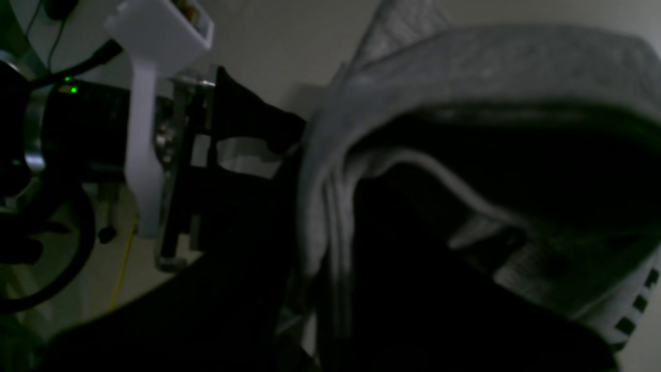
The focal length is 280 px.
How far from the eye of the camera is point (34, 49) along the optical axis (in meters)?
0.392

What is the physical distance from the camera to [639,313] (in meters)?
0.150

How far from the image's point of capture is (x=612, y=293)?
14.8cm

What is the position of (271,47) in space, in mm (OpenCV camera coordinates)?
(-52, -123, 249)

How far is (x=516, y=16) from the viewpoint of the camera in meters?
0.195

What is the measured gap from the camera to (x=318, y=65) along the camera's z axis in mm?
235

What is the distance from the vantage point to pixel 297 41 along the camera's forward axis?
0.243 metres

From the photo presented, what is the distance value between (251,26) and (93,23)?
258mm

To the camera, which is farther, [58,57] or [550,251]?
[58,57]

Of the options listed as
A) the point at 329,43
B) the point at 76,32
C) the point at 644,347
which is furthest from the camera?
the point at 76,32

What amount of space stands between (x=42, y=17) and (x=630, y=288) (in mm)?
690

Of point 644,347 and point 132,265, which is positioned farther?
point 132,265

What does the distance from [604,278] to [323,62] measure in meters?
0.231

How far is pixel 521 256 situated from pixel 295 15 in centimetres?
24.9

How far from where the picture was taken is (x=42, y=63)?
0.381 meters

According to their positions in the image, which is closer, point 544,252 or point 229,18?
point 544,252

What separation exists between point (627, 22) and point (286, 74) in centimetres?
23.7

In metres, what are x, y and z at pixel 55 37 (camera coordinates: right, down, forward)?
(-0.378, -0.204, 0.380)

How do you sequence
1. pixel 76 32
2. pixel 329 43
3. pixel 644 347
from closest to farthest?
pixel 644 347, pixel 329 43, pixel 76 32

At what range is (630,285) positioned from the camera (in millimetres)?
147

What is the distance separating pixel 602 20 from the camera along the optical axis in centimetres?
18.0

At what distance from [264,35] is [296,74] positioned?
51mm

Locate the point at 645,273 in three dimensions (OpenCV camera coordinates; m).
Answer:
(0.167, 0.046, 0.147)
